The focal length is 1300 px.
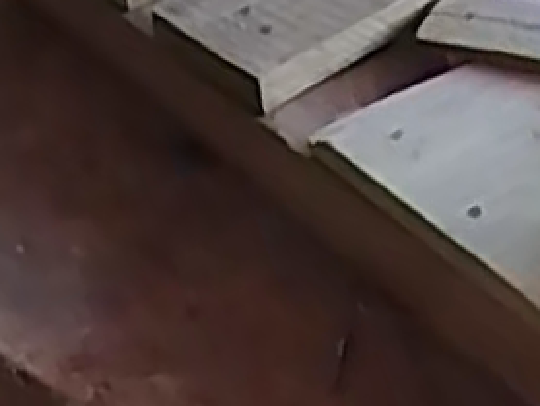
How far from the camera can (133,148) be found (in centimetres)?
53.8

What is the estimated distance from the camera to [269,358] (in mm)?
450

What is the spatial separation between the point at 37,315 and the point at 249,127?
0.343 ft

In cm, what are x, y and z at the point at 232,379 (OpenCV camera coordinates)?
(-1.3, 6.0, 44.7)

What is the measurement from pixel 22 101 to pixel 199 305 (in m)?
0.154

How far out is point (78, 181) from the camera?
0.530 meters

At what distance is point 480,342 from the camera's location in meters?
0.404

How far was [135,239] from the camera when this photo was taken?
1.634 feet

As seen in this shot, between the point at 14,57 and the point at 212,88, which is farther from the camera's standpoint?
the point at 14,57

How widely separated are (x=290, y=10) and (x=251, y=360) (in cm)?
14.3

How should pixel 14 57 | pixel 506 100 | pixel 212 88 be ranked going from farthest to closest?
pixel 14 57
pixel 212 88
pixel 506 100

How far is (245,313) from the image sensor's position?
0.468 meters

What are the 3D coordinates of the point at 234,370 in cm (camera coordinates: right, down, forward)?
(-1.2, 5.7, 45.0)

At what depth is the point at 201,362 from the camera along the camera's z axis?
1.494ft

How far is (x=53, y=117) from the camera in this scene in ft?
1.848

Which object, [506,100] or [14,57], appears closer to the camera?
[506,100]

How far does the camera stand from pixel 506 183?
43.0 centimetres

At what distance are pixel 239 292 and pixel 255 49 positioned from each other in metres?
0.094

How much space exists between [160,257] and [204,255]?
0.054ft

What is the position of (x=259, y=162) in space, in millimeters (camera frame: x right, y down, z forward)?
(-4, -16, 497)

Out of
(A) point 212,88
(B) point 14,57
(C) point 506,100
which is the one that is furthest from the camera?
(B) point 14,57

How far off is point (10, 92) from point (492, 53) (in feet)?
0.725
